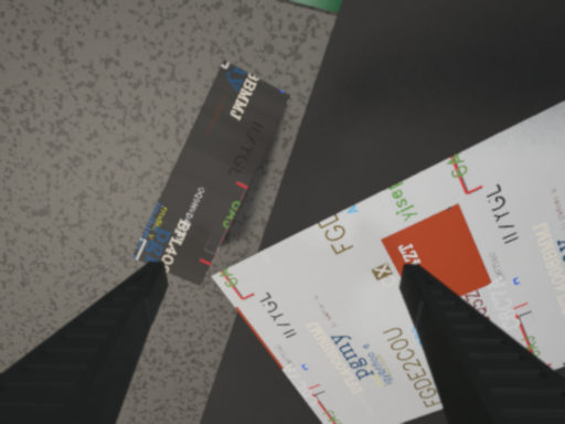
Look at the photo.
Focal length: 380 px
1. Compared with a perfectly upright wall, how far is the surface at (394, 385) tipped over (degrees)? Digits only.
90
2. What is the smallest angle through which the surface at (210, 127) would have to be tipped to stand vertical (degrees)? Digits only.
70
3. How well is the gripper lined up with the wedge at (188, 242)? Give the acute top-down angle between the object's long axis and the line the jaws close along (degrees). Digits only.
64
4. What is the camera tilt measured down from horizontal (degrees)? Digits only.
66
